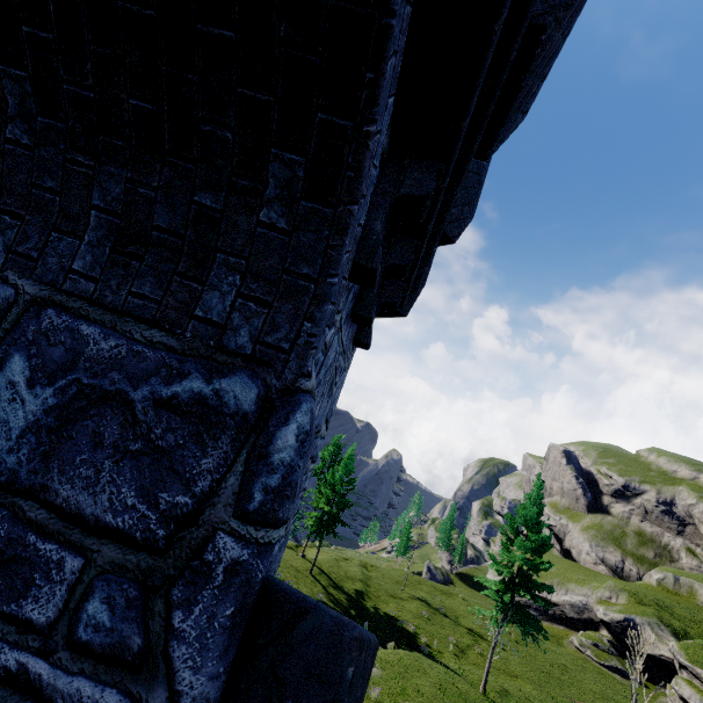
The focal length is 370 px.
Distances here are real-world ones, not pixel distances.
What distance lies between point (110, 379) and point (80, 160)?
1062 millimetres

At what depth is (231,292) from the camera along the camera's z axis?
174 cm

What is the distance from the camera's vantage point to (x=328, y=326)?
6.30 ft

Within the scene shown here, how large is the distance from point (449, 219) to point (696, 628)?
61521 millimetres

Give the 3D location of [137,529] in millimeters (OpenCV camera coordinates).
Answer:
(-898, 744, 1568)

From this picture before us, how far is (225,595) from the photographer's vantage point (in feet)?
5.01

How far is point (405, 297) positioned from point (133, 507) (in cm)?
386

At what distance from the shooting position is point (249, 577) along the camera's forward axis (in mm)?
1576

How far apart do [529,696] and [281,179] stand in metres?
41.7

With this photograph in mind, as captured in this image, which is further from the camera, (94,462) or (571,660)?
(571,660)

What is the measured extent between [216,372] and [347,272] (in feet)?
2.63

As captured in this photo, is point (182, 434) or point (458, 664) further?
point (458, 664)

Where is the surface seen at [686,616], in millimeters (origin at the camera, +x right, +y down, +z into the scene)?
(38691, 30548, 43779)

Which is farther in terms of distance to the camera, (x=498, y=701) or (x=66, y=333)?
(x=498, y=701)

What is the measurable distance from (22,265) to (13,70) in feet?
2.86

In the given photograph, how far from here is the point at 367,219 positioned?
227 cm

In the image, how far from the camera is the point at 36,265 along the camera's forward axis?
1.82m

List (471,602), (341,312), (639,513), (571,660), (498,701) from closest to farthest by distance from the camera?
1. (341,312)
2. (498,701)
3. (571,660)
4. (471,602)
5. (639,513)

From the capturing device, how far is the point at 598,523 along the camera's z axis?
216 ft

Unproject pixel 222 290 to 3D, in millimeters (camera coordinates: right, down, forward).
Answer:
(-610, -290, 1742)

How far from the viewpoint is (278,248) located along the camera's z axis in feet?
5.53

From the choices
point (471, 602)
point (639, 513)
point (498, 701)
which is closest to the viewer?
point (498, 701)

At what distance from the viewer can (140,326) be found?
1749 mm
